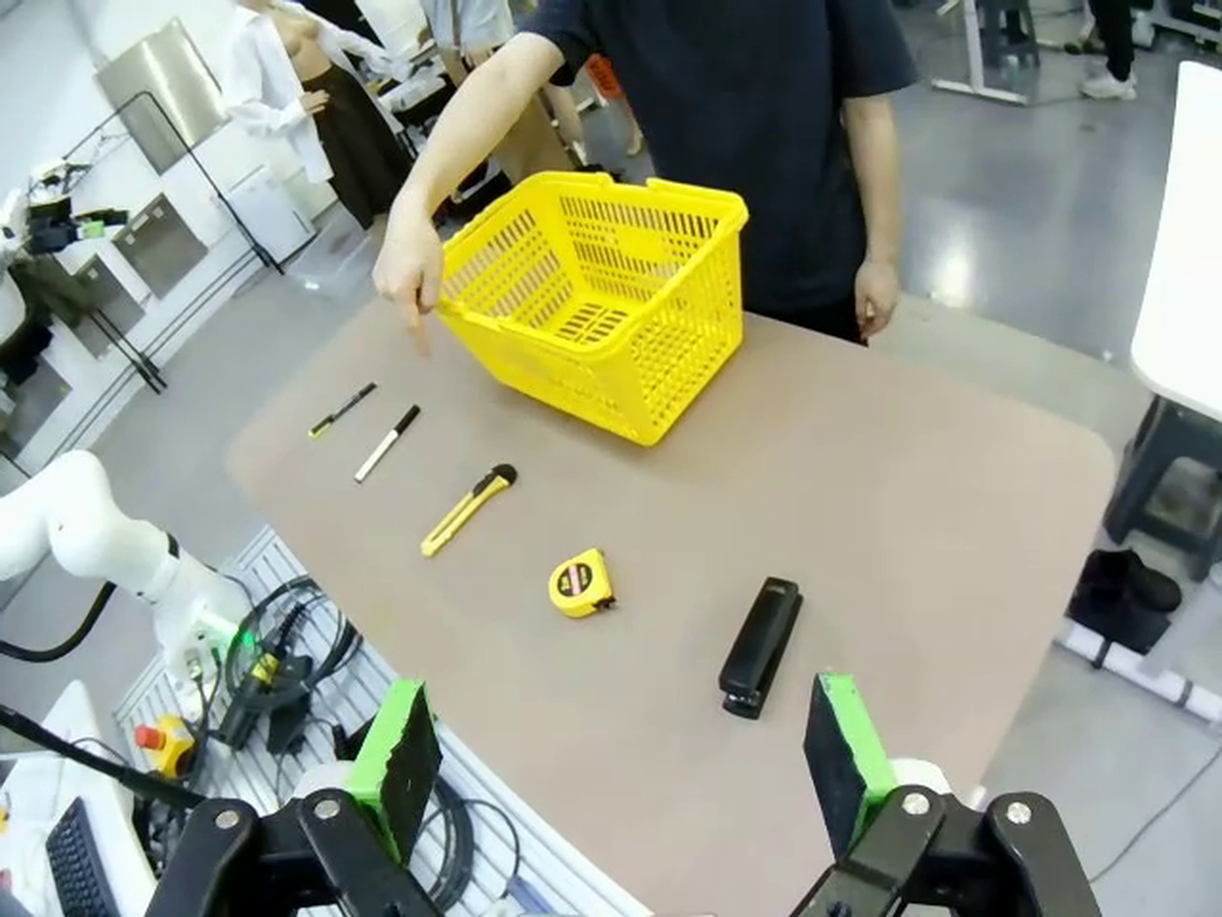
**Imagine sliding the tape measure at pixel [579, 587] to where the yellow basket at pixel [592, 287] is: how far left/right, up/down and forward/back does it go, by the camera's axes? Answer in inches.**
Right: 0.2 in, then up: 14.6 in, then forward: 11.3 in.

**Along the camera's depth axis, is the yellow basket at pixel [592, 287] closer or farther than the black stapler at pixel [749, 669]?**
Farther.

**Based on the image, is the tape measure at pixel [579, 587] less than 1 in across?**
No.

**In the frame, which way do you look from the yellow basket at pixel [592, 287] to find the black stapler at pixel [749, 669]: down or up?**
Down.

